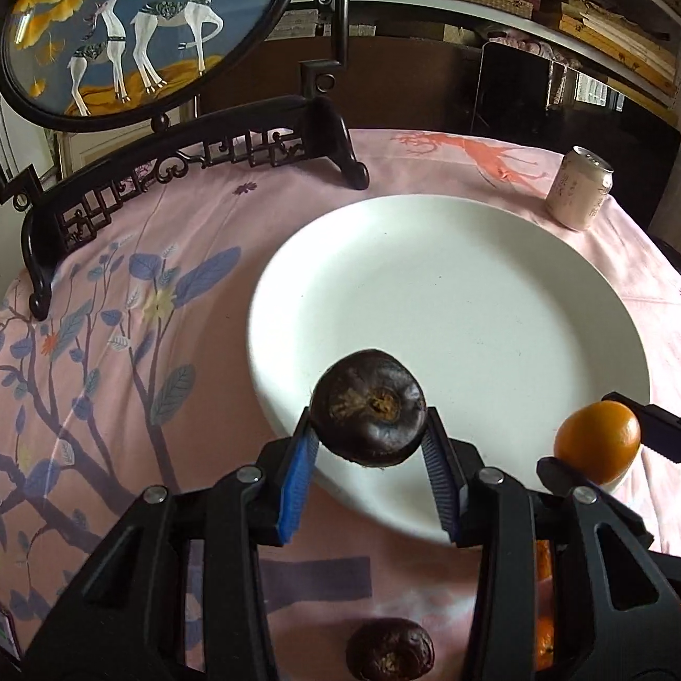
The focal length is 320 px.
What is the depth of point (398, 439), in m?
0.10
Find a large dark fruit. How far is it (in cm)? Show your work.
Position in the image: (366, 403)
Edges: (327, 369), (411, 453)
Apparent span = √((411 - 327)² + (453 - 369)²) = 119 px
Real span ≈ 4.0 cm
Distance from the camera = focal length × real span / apparent span = 320 × 4.0 / 119 = 10.8 cm
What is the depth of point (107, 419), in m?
0.15
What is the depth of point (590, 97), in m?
1.44
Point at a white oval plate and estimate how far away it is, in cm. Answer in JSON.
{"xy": [512, 334], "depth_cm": 20.7}
